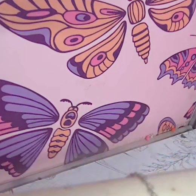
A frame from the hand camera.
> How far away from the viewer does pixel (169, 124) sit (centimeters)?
Around 60.8 cm.
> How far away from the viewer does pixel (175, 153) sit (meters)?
Approximately 0.513 m.
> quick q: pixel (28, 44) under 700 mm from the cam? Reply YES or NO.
YES
